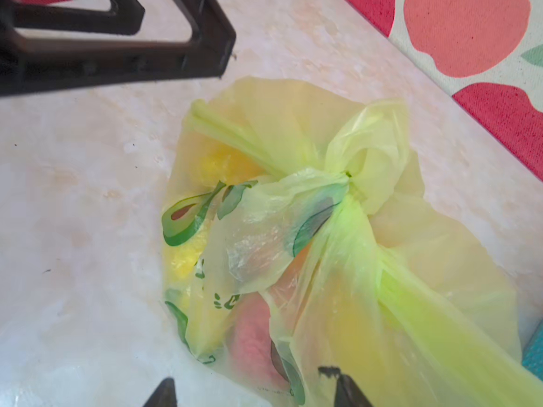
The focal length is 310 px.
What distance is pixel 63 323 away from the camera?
8.96 inches

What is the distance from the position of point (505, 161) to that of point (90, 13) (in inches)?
20.76

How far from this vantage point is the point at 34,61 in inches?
2.74

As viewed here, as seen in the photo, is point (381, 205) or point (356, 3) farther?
point (356, 3)

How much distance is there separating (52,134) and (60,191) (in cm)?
6.5

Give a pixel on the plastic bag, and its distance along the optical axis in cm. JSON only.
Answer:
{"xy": [286, 238], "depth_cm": 16.2}

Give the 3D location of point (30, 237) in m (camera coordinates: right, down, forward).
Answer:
(-0.204, 0.027, 0.251)

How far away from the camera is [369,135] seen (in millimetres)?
165

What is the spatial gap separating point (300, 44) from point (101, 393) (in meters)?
0.472

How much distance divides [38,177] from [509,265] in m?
0.506

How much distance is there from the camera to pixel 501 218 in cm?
40.9

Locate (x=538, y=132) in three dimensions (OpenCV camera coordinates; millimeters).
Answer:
(389, -97, 484)

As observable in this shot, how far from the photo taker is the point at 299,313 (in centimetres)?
16.8

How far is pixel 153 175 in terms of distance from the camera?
0.310 metres

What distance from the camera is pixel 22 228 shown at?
25.3cm

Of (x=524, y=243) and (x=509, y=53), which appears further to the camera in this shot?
(x=509, y=53)

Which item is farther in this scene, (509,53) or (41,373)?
(509,53)

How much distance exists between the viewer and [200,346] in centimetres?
20.1
